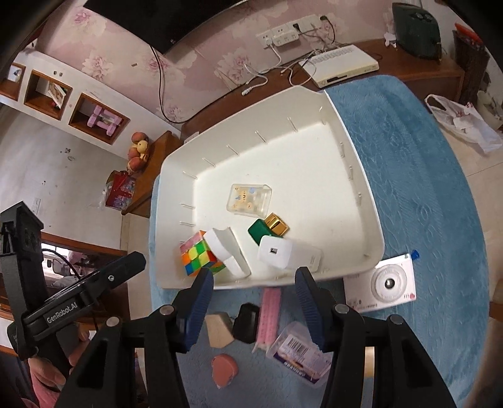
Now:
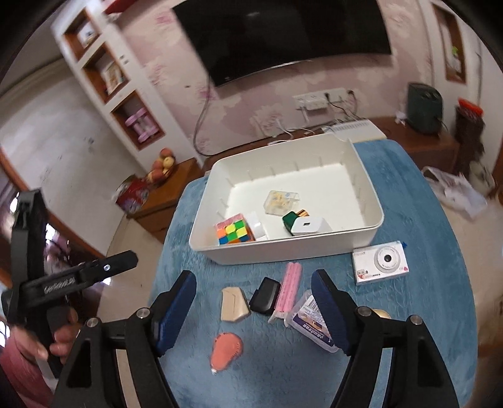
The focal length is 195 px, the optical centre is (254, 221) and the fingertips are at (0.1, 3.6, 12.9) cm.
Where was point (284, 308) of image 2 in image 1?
[265, 340]
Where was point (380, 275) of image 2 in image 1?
[377, 306]
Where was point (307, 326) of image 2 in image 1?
[288, 365]
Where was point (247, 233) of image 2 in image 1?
[210, 260]
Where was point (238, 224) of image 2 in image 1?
[199, 248]
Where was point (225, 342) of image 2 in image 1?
[222, 363]
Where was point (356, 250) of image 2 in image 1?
[349, 275]
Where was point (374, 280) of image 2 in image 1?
[369, 311]
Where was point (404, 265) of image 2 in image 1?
[411, 291]
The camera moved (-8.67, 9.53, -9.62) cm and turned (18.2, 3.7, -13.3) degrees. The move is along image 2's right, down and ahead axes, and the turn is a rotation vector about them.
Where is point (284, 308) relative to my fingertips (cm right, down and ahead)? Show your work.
Match in image 1: (265, 340)
Lens distortion: too large to triangulate
Depth ≈ 26.2 cm
Right of the camera ≈ 4.3 cm
Down from the camera ≈ 12.7 cm
From the fingertips = (right, down, depth) - fingertips = (4.3, 12.7, 26.2) - (0.1, 3.6, 12.9) = (4.2, 9.1, 13.3) cm
Between the fingers? no
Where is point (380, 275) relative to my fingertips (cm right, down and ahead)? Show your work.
Match in image 1: (377, 306)
Lens distortion: too large to triangulate
Depth ≈ 23.5 cm
Right of the camera ≈ 18.4 cm
Down from the camera ≈ 7.9 cm
From the fingertips = (right, down, depth) - fingertips = (18.4, 7.9, 23.5) - (0.1, 3.6, 12.9) = (18.3, 4.3, 10.6) cm
Between the fingers? no
